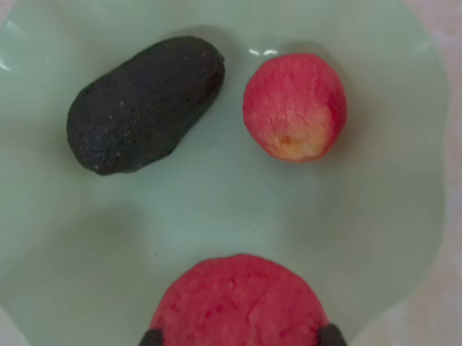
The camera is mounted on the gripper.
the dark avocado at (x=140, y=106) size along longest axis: 91 mm
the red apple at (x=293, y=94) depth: 191 mm
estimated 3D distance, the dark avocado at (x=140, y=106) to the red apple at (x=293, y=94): 77 mm
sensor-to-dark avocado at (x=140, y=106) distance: 202 mm
